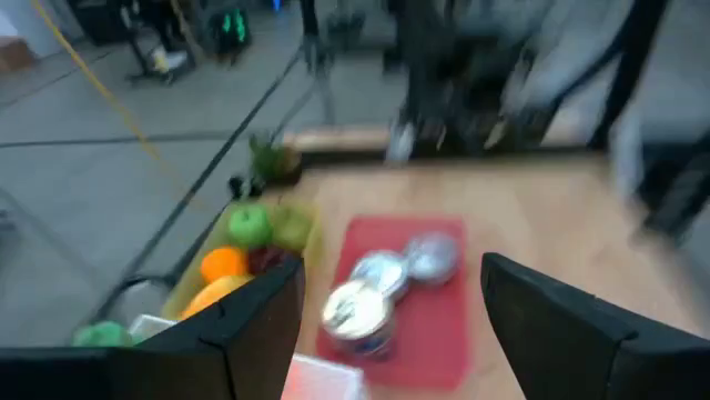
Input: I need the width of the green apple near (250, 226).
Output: The estimated width of the green apple near (250, 226) is 7.5 centimeters.
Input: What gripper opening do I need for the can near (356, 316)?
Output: The width across the can near (356, 316) works out to 8.6 centimeters.
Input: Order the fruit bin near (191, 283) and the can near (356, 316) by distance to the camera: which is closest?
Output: Of the fruit bin near (191, 283) and the can near (356, 316), the lower depth value goes to the can.
